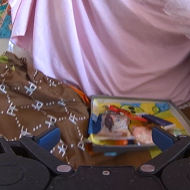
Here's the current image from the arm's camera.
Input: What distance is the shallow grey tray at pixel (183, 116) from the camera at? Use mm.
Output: 467
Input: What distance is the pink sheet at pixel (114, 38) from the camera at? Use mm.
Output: 531
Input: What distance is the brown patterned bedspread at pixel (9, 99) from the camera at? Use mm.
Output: 322
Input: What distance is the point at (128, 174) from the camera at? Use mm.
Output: 56
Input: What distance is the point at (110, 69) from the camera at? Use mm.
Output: 550
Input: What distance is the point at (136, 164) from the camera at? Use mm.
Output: 326
